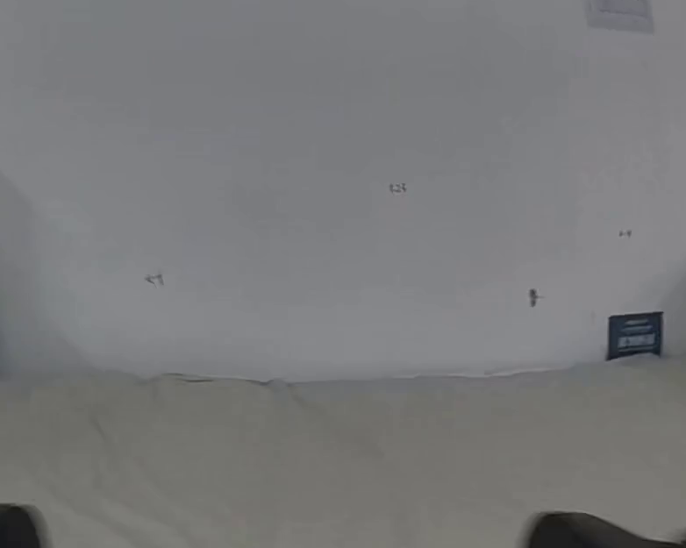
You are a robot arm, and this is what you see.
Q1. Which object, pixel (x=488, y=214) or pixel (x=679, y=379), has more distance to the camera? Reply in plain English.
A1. Pixel (x=488, y=214), by depth.

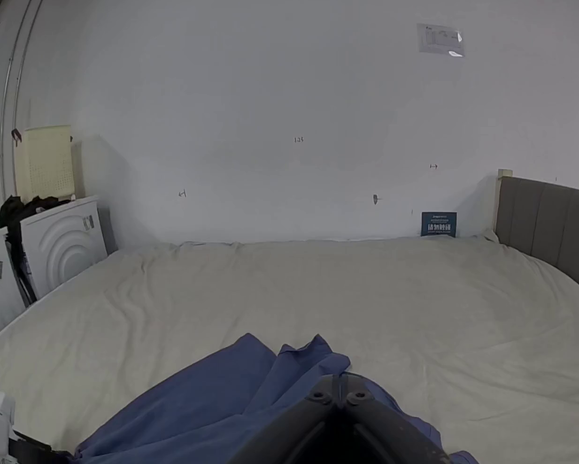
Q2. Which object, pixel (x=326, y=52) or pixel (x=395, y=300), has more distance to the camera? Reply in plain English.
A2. Pixel (x=326, y=52), by depth.

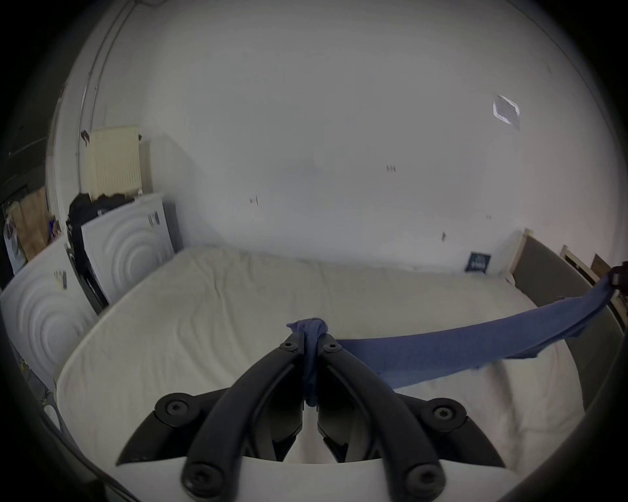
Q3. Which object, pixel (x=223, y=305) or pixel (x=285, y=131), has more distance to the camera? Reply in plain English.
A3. Pixel (x=285, y=131), by depth.

